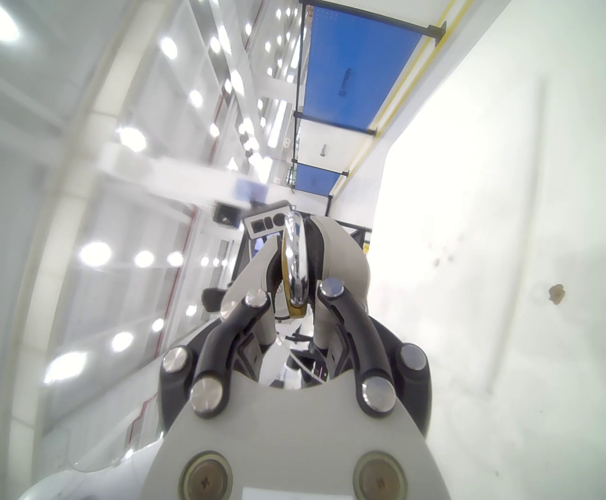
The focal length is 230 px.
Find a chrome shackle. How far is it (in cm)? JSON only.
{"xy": [294, 266], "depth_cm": 10.0}
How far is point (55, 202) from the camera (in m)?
1.992
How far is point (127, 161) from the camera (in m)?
2.641
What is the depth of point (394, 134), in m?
2.387
